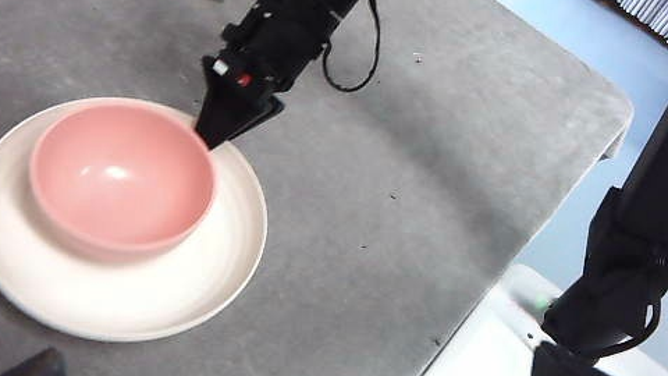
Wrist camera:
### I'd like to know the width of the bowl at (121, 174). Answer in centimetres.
approx. 13.7 cm

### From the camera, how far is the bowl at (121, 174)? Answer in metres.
approx. 0.517 m

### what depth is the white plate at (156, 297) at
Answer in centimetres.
approx. 47.4 cm

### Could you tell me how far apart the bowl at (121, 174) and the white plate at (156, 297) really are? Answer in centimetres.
approx. 11.1 cm

